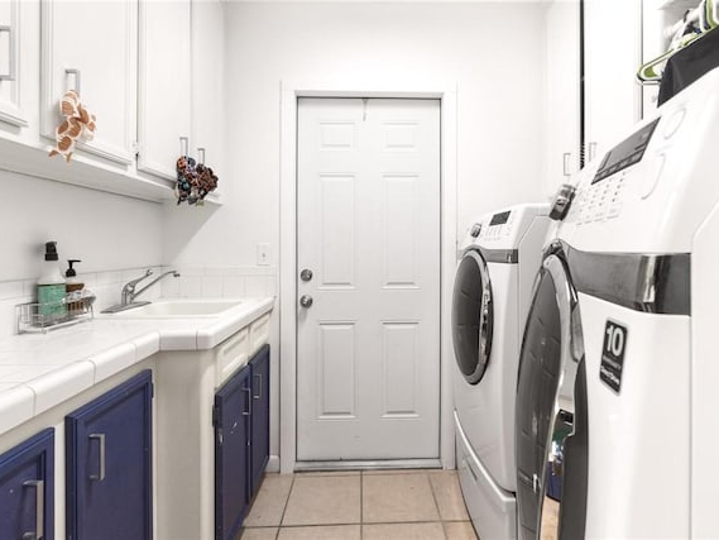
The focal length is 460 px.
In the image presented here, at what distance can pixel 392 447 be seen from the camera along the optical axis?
8.35ft

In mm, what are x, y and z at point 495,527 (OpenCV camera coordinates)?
(463, 873, 1535)

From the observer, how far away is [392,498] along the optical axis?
7.19 feet

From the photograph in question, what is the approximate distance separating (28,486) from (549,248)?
41.6 inches

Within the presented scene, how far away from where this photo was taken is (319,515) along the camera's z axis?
206 cm

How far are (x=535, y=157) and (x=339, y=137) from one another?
1090mm

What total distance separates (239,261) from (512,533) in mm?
1765

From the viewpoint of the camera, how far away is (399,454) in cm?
254

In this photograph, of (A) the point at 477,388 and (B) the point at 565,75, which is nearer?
(A) the point at 477,388

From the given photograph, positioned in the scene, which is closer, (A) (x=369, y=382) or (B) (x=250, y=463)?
(B) (x=250, y=463)

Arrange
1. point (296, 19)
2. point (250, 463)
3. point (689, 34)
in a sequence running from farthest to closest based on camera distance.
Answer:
point (296, 19) → point (250, 463) → point (689, 34)

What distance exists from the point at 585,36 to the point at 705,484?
2123mm

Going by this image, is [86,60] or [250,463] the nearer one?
[86,60]

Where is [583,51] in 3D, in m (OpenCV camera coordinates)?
(1.03, -1.00, 2.07)

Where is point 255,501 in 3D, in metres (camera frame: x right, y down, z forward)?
(-0.49, 1.10, 2.19)

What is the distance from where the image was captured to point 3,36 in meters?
1.00

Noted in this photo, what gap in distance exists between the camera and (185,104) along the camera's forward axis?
6.57 feet

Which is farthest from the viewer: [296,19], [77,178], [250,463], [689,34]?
[296,19]

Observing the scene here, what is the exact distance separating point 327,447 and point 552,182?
188 cm

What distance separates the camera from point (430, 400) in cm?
254

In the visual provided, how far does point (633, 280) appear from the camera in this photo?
1.76 ft

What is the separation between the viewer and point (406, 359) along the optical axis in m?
2.54

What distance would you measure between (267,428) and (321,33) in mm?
2097
